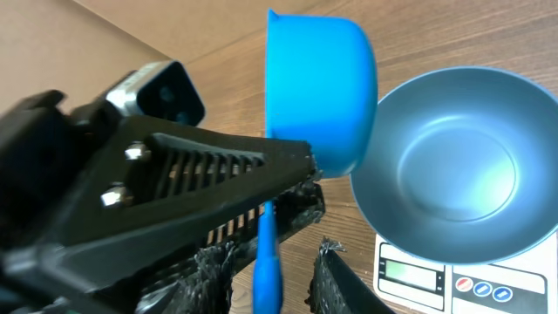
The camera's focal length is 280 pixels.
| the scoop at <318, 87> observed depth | 110 mm |
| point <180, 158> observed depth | 108 mm |
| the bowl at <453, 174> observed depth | 284 mm |
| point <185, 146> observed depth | 109 mm |
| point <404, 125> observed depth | 305 mm |
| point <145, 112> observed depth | 144 mm |
